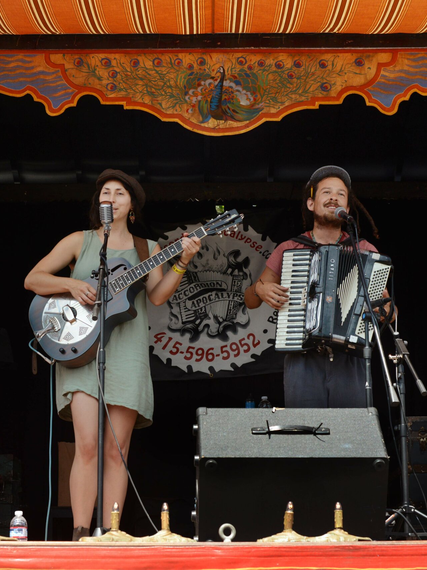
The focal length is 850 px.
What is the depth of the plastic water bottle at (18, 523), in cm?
410.9
